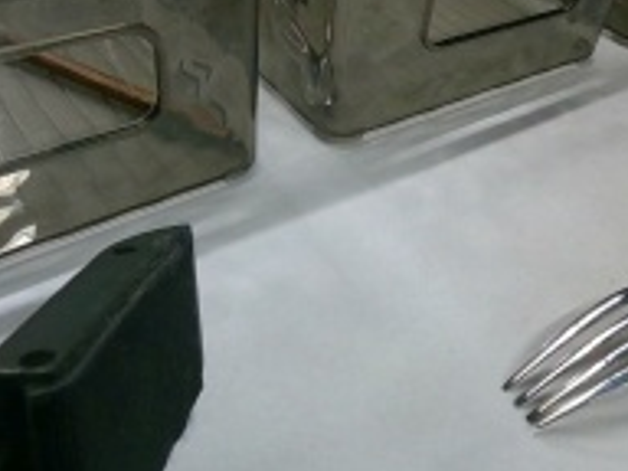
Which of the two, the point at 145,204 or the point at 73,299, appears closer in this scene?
the point at 73,299

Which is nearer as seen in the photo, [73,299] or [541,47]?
[73,299]

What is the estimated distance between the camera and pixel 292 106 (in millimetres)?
262

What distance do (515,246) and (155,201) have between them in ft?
0.367

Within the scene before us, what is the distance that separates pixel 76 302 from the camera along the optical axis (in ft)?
0.270

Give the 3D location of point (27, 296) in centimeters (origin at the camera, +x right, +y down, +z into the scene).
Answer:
(-7.4, 1.6, 19.6)

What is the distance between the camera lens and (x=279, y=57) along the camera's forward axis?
25.6 centimetres

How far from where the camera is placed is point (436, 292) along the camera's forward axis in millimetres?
205

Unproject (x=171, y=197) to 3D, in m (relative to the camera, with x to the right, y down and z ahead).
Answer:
(-0.043, -0.012, 0.225)

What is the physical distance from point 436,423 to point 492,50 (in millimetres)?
153

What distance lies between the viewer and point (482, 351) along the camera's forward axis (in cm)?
19.0

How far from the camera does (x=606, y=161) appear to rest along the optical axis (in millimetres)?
256

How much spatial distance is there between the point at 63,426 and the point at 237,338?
4.74 inches

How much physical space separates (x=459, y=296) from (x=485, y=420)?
41mm

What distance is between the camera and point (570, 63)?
1.002ft

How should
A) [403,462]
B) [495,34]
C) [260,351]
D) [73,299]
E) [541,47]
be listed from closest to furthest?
[73,299] < [403,462] < [260,351] < [495,34] < [541,47]

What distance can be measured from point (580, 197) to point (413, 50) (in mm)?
78

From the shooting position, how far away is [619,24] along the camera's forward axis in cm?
32.3

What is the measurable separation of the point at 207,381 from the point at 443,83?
14.3cm

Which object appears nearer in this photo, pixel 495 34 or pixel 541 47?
pixel 495 34

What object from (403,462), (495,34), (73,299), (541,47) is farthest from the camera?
(541,47)

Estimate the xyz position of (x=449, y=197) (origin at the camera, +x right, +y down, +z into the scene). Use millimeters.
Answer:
(46, -13, 236)

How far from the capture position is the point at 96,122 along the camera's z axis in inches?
9.83
